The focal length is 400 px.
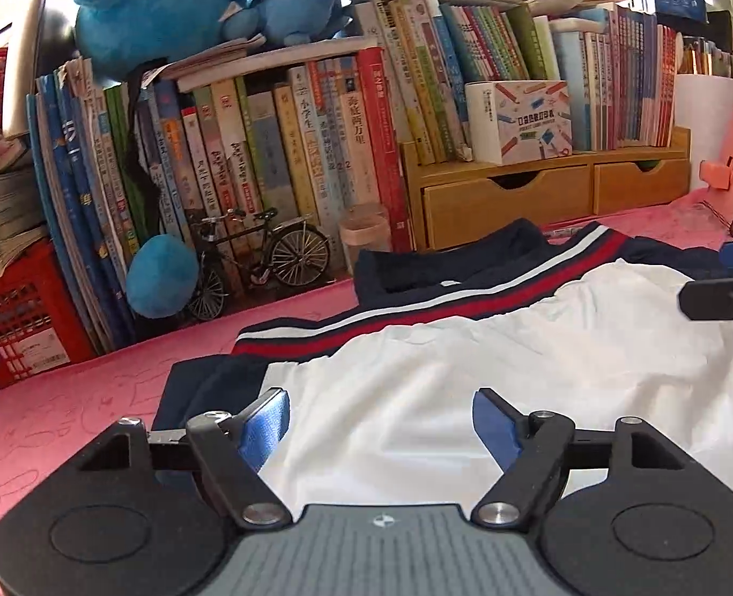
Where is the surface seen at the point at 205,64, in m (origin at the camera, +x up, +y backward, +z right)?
(0.223, -0.315, -0.156)

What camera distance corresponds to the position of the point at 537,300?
25.6cm

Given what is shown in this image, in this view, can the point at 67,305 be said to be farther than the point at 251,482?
Yes

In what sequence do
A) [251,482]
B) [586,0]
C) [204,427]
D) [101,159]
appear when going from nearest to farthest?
1. [251,482]
2. [204,427]
3. [101,159]
4. [586,0]

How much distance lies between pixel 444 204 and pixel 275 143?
0.186m

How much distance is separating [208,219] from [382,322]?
0.215 meters

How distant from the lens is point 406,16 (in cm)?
37.7

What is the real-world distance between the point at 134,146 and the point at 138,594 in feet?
1.231

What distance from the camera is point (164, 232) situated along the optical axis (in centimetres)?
35.4

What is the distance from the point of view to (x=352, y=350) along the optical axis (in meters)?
0.230

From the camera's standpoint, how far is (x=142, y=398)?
283 mm

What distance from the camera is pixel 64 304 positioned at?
31.5cm

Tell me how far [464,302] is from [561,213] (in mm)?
270

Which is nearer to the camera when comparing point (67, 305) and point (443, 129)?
point (67, 305)

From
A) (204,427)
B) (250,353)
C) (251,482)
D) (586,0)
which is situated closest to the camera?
(251,482)

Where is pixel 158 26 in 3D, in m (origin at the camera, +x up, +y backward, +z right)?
(0.254, -0.276, -0.198)

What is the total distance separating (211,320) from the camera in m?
0.385

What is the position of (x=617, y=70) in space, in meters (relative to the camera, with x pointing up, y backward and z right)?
(0.322, -0.414, 0.349)

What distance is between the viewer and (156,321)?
369 millimetres

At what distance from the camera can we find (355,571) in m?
0.045

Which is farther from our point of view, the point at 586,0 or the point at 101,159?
the point at 586,0

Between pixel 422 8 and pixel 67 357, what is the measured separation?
547mm

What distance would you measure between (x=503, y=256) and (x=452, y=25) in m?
0.294
